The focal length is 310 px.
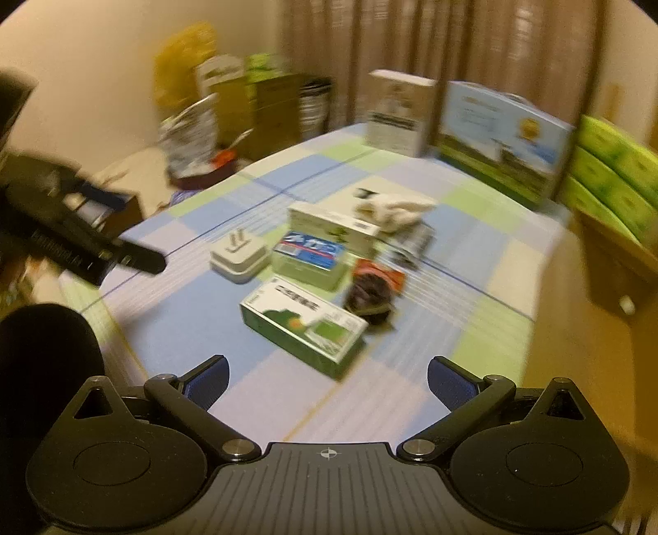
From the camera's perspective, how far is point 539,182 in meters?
0.505

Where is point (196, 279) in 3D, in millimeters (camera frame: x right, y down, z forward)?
(-173, -7, 377)

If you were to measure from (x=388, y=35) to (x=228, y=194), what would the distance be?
1.422m

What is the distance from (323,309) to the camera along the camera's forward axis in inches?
12.31

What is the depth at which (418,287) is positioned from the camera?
1.290ft

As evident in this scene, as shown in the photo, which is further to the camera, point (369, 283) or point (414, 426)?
point (369, 283)

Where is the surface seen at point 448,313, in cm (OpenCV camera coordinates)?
(14.7, 3.5, 36.1)

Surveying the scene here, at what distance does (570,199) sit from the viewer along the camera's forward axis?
57.1 centimetres

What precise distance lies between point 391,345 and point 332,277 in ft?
0.344

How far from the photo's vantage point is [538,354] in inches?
10.99

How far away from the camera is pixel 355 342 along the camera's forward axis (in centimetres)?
29.0

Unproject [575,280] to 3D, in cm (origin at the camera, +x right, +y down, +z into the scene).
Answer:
(25.3, -0.4, 24.2)

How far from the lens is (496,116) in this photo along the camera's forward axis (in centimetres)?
50.9

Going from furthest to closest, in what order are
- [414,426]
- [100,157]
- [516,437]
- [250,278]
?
[100,157] → [250,278] → [414,426] → [516,437]

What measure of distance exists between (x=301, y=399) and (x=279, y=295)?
11.1 centimetres

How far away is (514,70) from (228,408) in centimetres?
160.4

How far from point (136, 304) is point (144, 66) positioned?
5.973 feet

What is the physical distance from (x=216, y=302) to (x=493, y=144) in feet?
2.037

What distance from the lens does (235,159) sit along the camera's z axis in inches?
45.41

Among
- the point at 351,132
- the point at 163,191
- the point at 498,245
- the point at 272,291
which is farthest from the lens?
the point at 163,191

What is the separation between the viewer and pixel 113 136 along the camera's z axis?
1.361 metres

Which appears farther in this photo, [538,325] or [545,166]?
[545,166]

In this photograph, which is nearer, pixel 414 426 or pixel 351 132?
pixel 414 426
